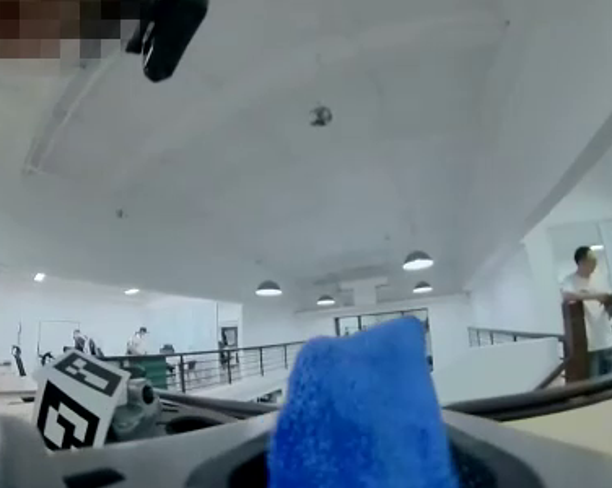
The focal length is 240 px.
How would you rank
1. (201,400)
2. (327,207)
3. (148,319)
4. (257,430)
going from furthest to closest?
(148,319) > (327,207) > (201,400) > (257,430)

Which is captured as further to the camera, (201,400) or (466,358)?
(466,358)

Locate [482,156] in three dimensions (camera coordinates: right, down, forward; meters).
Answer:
(2.248, -1.262, 2.690)

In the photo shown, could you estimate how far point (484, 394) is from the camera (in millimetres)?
1443

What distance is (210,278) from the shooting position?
18.274 ft

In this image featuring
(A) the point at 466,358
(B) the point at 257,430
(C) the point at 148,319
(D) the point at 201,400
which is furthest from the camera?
(C) the point at 148,319

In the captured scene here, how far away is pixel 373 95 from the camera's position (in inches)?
95.19

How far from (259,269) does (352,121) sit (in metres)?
4.599

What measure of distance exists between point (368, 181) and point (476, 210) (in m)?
1.869

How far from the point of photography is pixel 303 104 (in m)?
2.600

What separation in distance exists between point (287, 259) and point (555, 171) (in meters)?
5.520

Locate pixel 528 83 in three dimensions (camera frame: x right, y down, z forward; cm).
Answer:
(161.6, -138.0, 130.4)

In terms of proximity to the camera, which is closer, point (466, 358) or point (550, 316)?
point (466, 358)

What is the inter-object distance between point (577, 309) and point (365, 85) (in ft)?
9.467

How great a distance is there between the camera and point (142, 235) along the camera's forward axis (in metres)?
4.318

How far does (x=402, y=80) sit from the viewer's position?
2204 millimetres

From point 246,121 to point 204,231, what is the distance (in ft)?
9.341

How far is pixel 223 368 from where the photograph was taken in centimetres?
549.4

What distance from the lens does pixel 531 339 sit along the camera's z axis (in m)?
2.047

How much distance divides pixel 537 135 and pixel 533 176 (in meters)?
0.379

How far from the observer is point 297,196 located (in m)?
4.060

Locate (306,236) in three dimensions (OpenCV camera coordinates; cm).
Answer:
(1.2, -15.4, 520.4)
